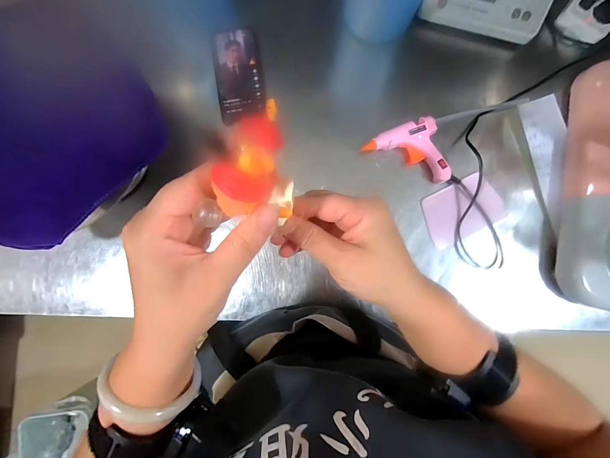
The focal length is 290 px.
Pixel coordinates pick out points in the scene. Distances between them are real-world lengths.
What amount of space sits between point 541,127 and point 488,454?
1.690ft

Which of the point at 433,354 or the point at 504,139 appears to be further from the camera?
the point at 504,139

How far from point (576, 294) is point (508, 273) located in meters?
0.092

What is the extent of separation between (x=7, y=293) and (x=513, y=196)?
2.781 feet

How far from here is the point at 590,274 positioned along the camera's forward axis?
0.438m

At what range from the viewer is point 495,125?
478 millimetres

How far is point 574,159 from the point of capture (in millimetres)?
460

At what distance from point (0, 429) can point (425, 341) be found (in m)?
1.900

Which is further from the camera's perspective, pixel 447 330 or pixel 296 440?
pixel 447 330

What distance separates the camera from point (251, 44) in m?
0.479

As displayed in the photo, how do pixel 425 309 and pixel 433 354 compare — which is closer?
pixel 425 309

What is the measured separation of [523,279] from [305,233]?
0.466 metres

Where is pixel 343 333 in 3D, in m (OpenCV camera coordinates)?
(0.046, 0.125, 0.347)

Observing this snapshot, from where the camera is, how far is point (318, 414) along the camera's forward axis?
20.9 centimetres

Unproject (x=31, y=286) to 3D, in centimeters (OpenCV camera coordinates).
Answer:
(-44.5, 9.3, 47.4)

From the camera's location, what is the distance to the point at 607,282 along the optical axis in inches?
16.96

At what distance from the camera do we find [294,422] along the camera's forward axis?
0.665ft

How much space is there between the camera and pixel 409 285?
0.205 metres

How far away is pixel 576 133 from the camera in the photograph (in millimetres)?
460

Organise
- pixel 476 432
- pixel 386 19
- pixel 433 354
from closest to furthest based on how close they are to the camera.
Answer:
pixel 476 432 < pixel 433 354 < pixel 386 19

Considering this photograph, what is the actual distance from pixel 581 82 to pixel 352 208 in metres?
0.544

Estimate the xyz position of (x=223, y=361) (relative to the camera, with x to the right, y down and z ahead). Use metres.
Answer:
(-0.109, 0.178, 0.391)

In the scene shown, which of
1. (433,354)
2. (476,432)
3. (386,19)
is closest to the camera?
(476,432)
